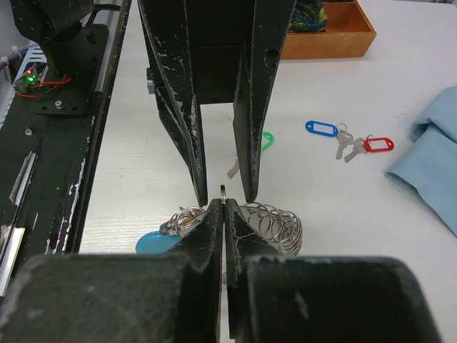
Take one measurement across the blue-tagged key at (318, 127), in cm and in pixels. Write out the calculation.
Actual size ~ 4.9 cm
Endpoints: (305, 125), (337, 131)
Size in the image = sqrt((337 - 305)**2 + (131 - 125)**2) = 33 px
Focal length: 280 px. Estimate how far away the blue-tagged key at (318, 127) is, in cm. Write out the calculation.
Depth = focal length * actual size / size in the image = 280 * 4.9 / 33 = 41.6 cm
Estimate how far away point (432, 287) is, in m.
0.31
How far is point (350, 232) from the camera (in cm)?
33.8
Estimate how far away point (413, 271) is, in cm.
32.1
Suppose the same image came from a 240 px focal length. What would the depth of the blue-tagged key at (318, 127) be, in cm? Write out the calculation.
Depth = focal length * actual size / size in the image = 240 * 4.9 / 33 = 35.6 cm
